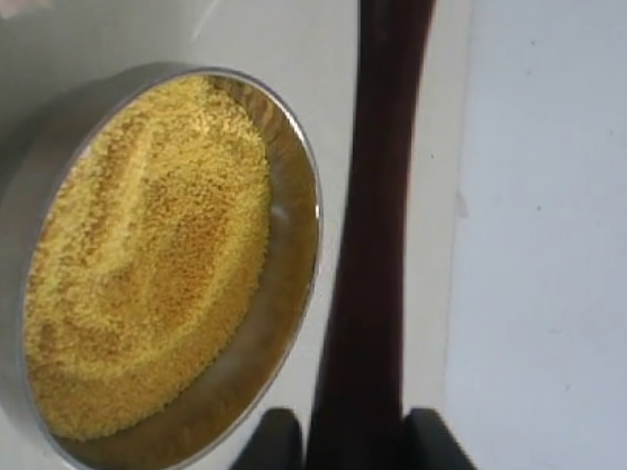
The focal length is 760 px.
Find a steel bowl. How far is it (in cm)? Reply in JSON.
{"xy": [13, 198], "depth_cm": 20.4}
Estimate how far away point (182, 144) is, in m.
0.258
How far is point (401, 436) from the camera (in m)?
0.106
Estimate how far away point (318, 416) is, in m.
0.107
